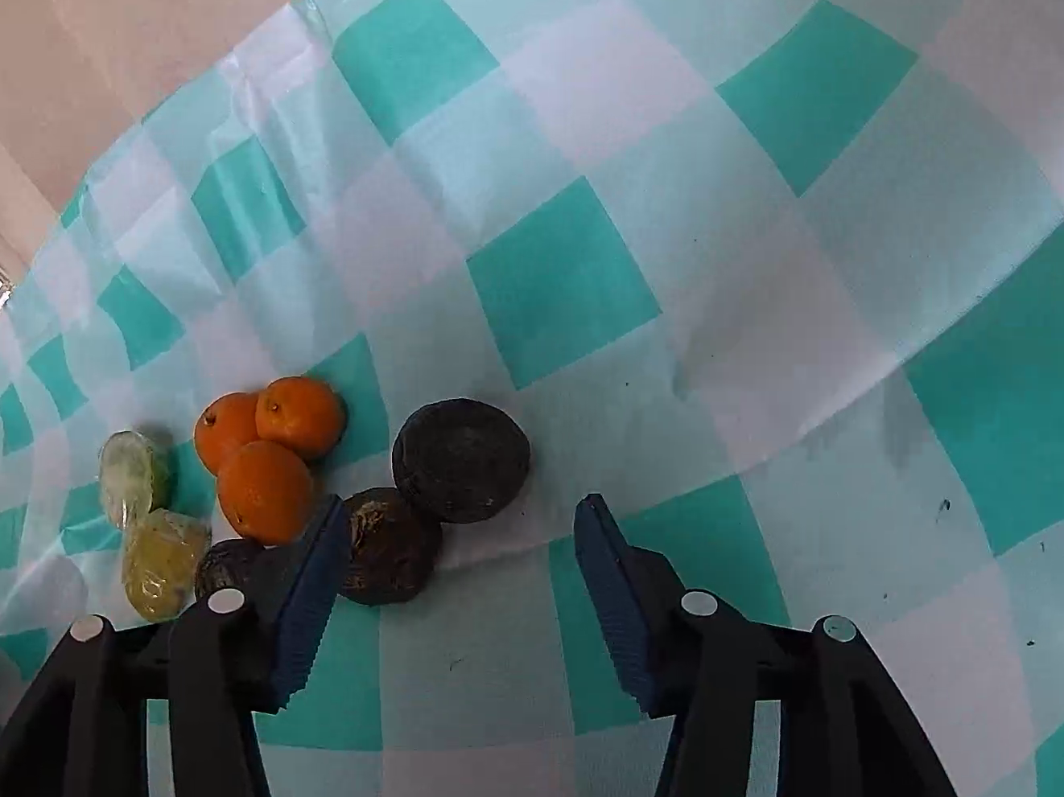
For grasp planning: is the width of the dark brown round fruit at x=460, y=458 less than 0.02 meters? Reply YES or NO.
NO.
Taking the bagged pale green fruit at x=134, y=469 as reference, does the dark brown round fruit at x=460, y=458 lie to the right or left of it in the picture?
Right.
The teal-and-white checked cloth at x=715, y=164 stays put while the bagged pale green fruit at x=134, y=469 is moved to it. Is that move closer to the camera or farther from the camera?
Closer.
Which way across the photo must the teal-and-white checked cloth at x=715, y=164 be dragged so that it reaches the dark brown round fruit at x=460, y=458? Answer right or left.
Left.
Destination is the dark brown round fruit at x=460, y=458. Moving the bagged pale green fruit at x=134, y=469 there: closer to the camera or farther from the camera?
Closer.
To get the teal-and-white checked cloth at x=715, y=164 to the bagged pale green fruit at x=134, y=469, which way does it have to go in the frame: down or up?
Down.
